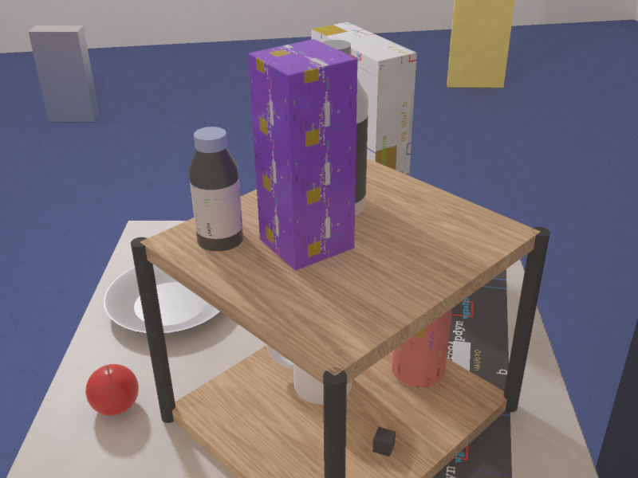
**Question:** what depth is the cube at (383,441) at
Use a full sentence.
**Answer:** The cube at (383,441) appears at a camera distance of 801 millimetres.

**Question:** what depth is the bottle at (215,192) at
Use a full sentence.
**Answer:** The bottle at (215,192) appears at a camera distance of 699 millimetres.

**Question:** what depth is the spot at pixel (454,338) at
Use a full sentence.
**Answer:** The spot at pixel (454,338) appears at a camera distance of 1003 millimetres.

**Question:** what depth is the spot at pixel (232,326) at
Use a full sentence.
**Answer:** The spot at pixel (232,326) appears at a camera distance of 1030 millimetres.

**Question:** what depth is the spot at pixel (165,473) at
Use a full sentence.
**Answer:** The spot at pixel (165,473) appears at a camera distance of 816 millimetres.

**Question:** what depth is the box at (305,149) at
Use a full sentence.
**Answer:** The box at (305,149) appears at a camera distance of 644 millimetres.

